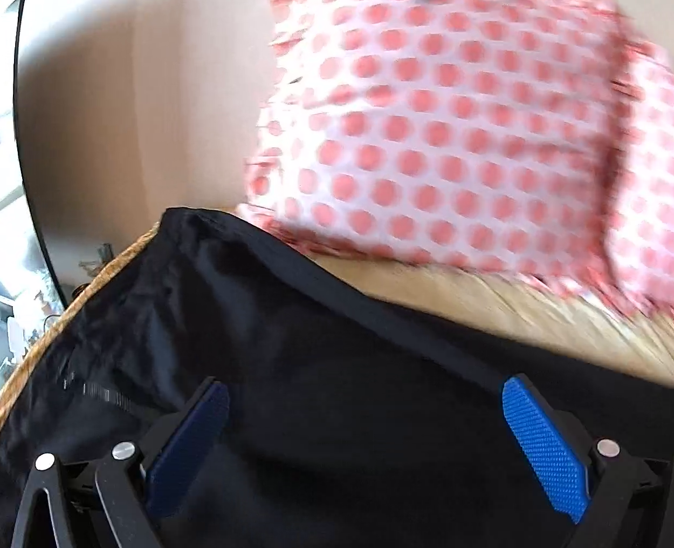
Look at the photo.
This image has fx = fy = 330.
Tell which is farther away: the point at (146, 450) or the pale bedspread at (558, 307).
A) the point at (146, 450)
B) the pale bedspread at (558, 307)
B
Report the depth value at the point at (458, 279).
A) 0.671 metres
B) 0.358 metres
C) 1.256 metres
B
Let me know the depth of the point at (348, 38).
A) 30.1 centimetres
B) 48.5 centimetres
A
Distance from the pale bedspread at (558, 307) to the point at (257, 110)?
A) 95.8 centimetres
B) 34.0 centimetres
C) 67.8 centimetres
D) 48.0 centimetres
D
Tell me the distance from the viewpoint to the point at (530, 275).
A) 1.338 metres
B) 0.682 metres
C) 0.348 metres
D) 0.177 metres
C
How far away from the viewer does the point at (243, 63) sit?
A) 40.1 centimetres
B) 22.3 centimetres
A
